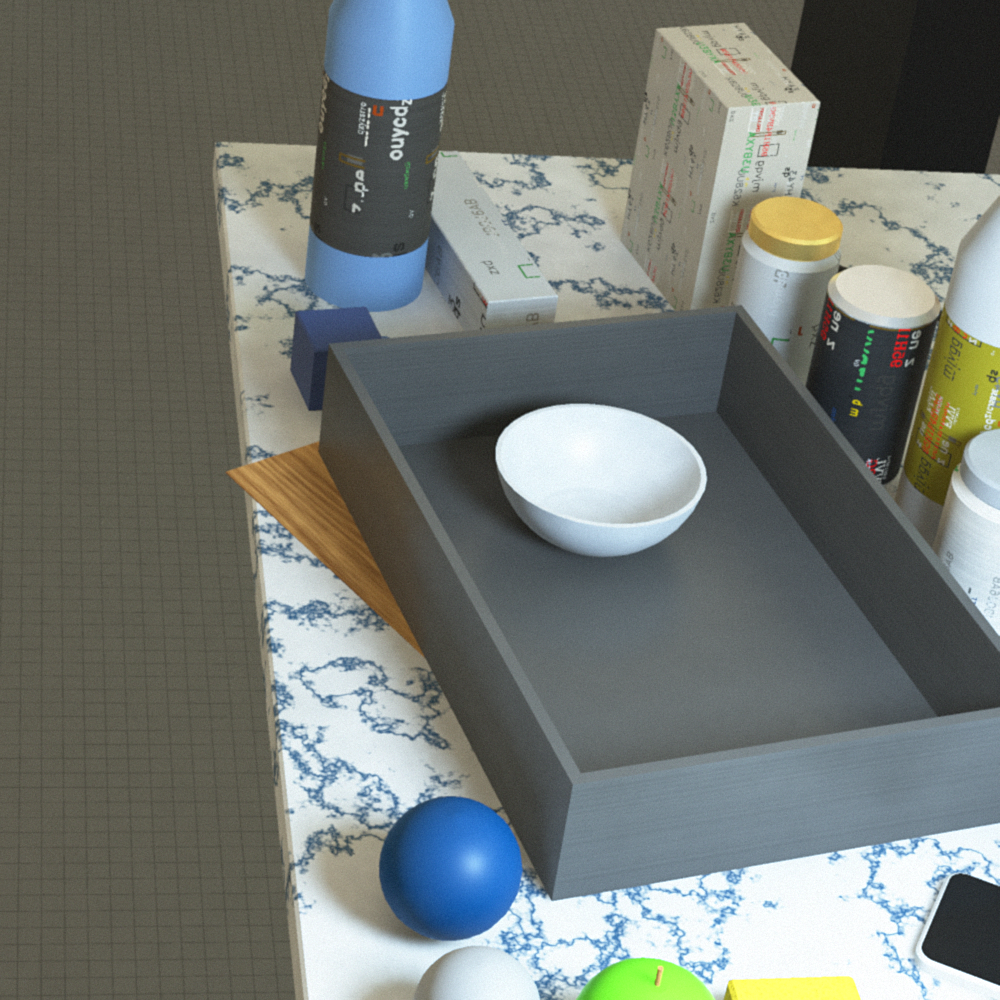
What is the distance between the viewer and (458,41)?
3662 millimetres

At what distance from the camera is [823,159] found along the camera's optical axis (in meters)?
2.792

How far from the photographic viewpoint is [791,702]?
56.33 inches

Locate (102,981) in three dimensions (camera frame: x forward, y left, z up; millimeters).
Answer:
(2189, 323, -391)

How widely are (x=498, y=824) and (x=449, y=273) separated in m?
0.556

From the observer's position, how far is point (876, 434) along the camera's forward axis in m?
1.577

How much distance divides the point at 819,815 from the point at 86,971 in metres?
1.029

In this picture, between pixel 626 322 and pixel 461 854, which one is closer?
pixel 461 854

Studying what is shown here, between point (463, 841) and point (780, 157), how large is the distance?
618mm

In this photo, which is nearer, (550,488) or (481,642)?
(481,642)

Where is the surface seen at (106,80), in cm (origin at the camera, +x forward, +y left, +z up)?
(344.8, 50.3, 53.7)

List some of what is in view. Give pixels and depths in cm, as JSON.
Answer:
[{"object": "jar", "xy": [788, 273], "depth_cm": 162.1}, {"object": "ball", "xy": [450, 868], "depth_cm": 122.0}]

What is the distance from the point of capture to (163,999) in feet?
7.155

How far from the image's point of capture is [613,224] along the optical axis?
183.3 centimetres

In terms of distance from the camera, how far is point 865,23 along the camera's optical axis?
2.662 metres

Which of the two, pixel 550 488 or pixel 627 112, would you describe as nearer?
pixel 550 488

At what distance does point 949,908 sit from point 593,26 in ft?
8.496

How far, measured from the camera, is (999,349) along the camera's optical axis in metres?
1.467
